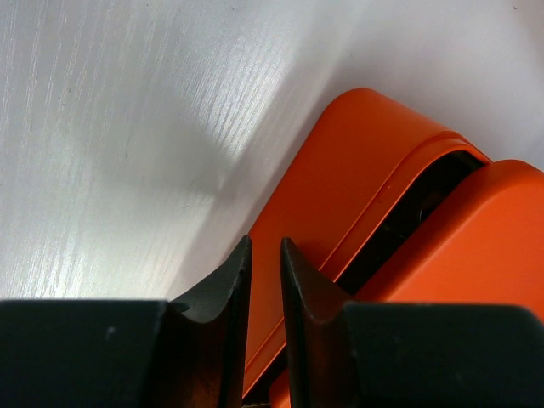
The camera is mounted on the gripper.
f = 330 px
Prompt: Estimate the real-world distance between pixel (163,251) and pixel (298,311). (in centimeters)
Response: 10.8 centimetres.

Prompt: how far away is pixel (480,283) from the camera in this shot
(in centimeters)
Response: 14.7 centimetres.

Prompt: How far away does pixel (163,251) sit from the point where this was shot, in centimeters?
Response: 16.3 centimetres.

Prompt: So which is further, pixel (419,31) or pixel (40,125)?
Response: Pixel (419,31).

